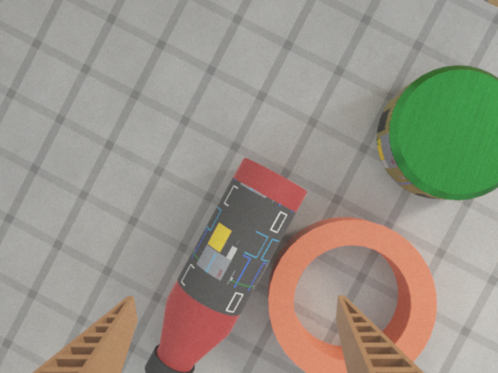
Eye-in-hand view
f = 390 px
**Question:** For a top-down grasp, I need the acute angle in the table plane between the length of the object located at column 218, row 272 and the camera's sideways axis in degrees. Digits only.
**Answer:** 61

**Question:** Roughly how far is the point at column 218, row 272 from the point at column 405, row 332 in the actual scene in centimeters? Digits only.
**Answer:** 12.9

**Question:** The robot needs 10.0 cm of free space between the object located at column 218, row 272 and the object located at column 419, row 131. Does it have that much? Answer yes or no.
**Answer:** No.

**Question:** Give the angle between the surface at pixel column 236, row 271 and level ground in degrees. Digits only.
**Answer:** 17

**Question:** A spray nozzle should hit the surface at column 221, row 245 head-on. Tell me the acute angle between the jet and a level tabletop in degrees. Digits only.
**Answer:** 69

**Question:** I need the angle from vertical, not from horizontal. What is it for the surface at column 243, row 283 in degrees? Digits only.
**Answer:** 53

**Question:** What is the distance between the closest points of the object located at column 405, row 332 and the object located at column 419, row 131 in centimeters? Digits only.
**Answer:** 3.0

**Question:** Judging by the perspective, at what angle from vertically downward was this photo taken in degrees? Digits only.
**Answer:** 2

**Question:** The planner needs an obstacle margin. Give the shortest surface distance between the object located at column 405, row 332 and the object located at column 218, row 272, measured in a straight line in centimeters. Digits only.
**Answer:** 0.6

